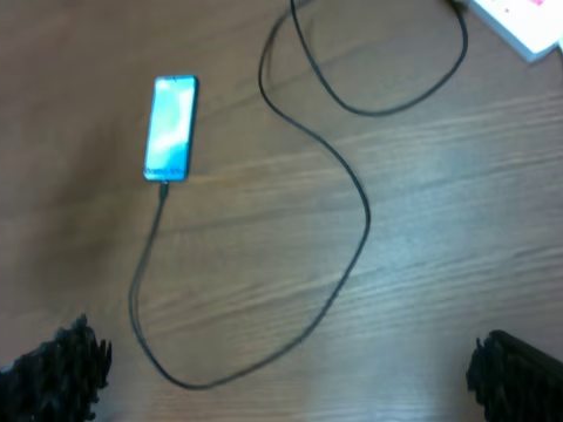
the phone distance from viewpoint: 569 millimeters
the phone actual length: 160 millimeters
